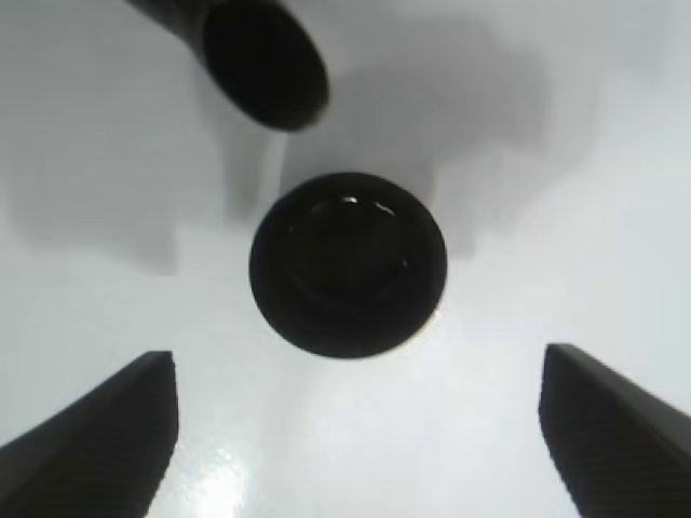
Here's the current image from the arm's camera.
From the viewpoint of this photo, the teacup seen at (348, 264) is seventeen centimetres away.
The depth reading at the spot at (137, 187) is sixteen centimetres.
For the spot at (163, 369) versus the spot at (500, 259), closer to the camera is the spot at (163, 369).
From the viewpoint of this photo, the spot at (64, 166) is sixteen centimetres away.
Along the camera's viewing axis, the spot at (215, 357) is eighteen centimetres out.
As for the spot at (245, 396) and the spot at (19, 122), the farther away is the spot at (245, 396).
